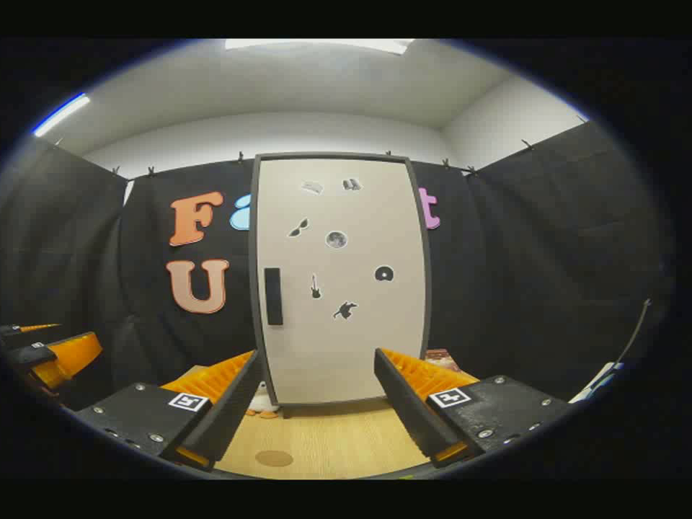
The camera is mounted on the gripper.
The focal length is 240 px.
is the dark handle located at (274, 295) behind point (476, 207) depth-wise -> Nope
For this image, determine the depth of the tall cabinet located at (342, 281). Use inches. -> 19.1
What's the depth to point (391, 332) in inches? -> 19.5
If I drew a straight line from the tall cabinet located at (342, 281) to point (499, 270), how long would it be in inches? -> 45.1
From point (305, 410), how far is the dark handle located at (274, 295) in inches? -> 18.6
